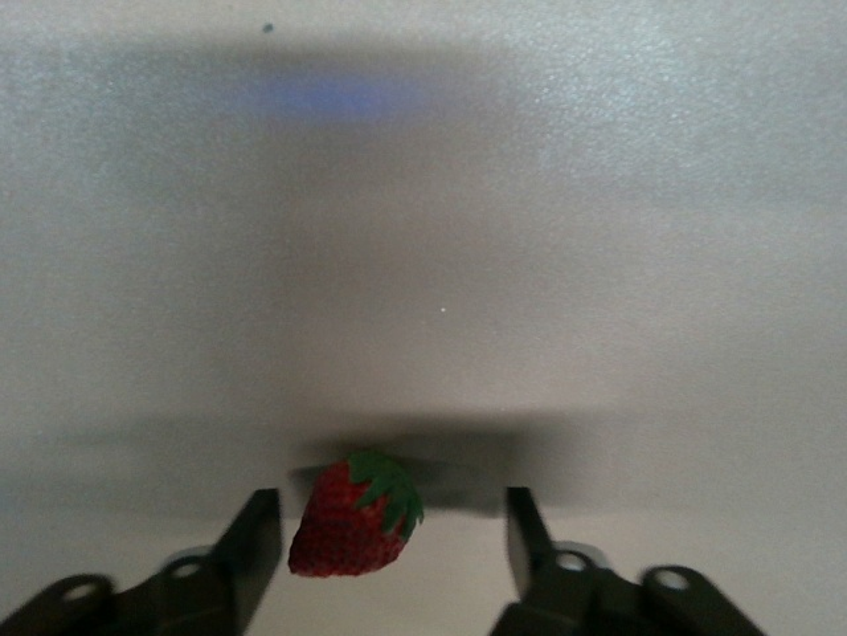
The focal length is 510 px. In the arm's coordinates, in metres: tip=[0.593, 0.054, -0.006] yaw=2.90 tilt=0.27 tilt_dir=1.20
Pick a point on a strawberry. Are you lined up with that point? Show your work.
Strawberry: at (363, 513)
Going straight down, the gripper lands at: (393, 506)
Error right in the picture ≈ -0.006 m
Error up in the picture ≈ 0.018 m
Picture right, in the arm's axes = (cos(yaw), sin(yaw)) = (cos(2.90), sin(2.90)) = (-0.971, 0.239)
Picture up, in the arm's axes = (-sin(yaw), cos(yaw)) = (-0.239, -0.971)
Move = error right × picture right + error up × picture up = -0.006 × (-0.971, 0.239) + 0.018 × (-0.239, -0.971) = (0.002, -0.019) m
New position = tip + move = (0.593, 0.054) + (0.002, -0.019) = (0.595, 0.035) m
Distance to move = √(0.002² + (-0.019)²) = 0.019 m
Lined up (within 0.02 m)? 0.019 < 0.02, so yes
